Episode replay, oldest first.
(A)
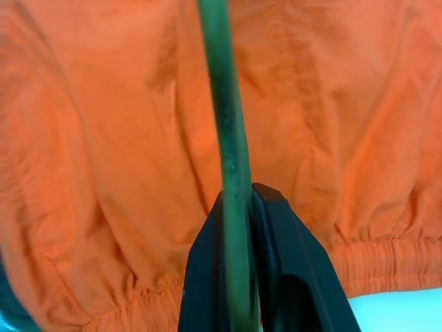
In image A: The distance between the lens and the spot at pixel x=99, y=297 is 0.131 m.
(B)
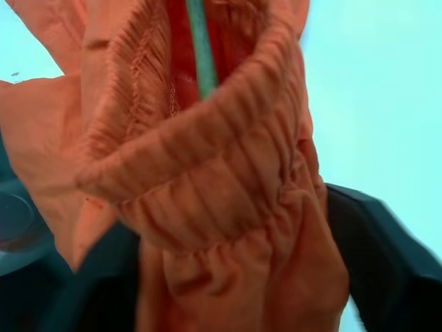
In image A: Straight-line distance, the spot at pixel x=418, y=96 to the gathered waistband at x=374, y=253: 0.083 m.
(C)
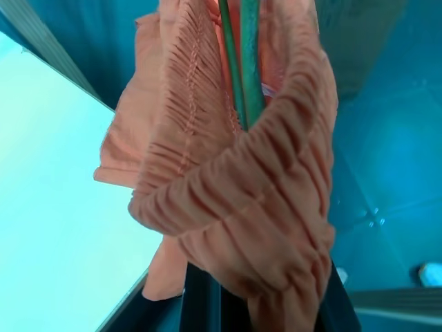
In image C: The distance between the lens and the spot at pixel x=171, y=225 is 0.071 m.
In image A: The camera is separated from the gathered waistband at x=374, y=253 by 0.136 m.
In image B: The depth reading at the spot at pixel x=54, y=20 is 0.160 m.
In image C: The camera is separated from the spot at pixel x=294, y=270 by 0.067 m.
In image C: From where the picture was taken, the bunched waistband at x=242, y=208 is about 0.067 m away.
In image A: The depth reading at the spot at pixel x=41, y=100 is 0.136 m.
